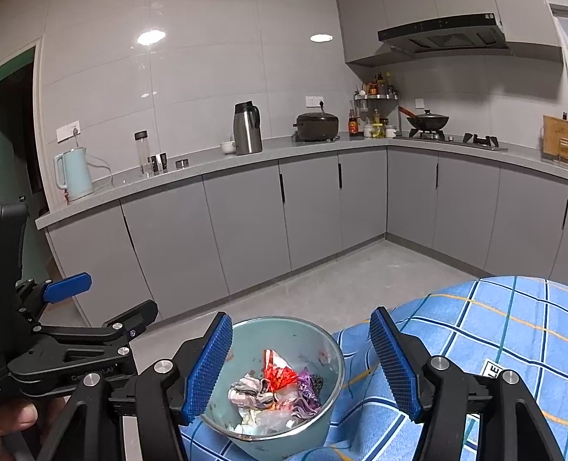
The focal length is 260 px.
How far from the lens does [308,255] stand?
1.588m

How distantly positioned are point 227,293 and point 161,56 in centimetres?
154.8

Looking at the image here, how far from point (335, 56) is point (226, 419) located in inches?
95.87

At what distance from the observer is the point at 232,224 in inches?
50.25

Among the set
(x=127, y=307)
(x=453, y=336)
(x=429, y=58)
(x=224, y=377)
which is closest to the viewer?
(x=453, y=336)

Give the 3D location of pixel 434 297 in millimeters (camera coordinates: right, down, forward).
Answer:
(257, 112, 388)

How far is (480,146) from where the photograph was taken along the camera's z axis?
1154 millimetres

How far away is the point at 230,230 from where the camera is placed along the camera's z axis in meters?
1.282

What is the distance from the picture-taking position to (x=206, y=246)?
1241mm

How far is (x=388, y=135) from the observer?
5.684 feet

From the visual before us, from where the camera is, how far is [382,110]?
210.4 cm

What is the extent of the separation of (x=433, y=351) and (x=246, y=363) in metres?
0.319

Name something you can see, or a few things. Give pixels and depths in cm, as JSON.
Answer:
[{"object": "bin", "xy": [323, 419], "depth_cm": 25.5}, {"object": "trash", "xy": [276, 390], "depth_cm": 41.0}]

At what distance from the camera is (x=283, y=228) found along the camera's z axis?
143.4 centimetres

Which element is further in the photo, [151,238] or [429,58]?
[429,58]

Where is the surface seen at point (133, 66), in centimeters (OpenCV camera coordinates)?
(-96.1, -104.8, 122.1)

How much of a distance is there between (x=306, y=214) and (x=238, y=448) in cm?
124.4

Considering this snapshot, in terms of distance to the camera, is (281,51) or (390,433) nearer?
(390,433)
